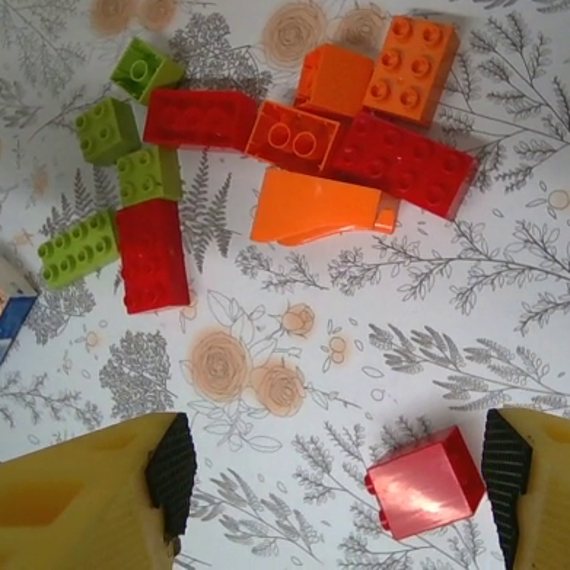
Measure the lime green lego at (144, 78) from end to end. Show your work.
Real size: about 3.2 cm
Edges: (132, 97), (160, 54)
Size in the image = sqrt((160 - 132)^2 + (97 - 54)^2) = 51 px
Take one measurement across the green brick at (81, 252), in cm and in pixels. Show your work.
Real size: about 3.0 cm
Edges: (70, 230), (91, 271)
Size in the image = sqrt((91 - 70)^2 + (271 - 230)^2) = 46 px
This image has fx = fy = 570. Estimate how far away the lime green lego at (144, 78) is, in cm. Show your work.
Distance = focal length * real size / size in the image = 570 * 3.2 / 51 = 35.8 cm
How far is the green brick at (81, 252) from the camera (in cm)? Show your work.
Distance = focal length * real size / size in the image = 570 * 3.0 / 46 = 37.2 cm
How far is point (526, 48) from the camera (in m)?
0.274
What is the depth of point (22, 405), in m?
0.383
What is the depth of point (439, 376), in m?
0.274
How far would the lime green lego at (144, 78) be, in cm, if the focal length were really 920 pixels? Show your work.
Distance = focal length * real size / size in the image = 920 * 3.2 / 51 = 57.7 cm
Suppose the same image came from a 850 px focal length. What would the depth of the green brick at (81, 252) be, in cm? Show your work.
Distance = focal length * real size / size in the image = 850 * 3.0 / 46 = 55.4 cm
